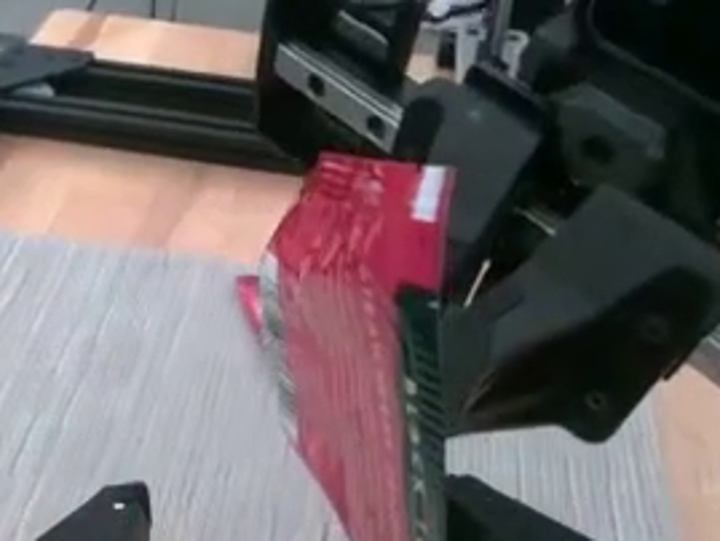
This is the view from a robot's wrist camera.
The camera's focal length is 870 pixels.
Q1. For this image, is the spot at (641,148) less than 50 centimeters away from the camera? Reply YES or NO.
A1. YES.

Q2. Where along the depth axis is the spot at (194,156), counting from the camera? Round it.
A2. 52 centimeters.

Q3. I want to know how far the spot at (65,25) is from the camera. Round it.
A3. 62 centimeters.

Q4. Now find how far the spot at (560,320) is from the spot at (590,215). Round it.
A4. 2 centimeters.

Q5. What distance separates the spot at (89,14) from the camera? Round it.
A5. 64 centimeters.

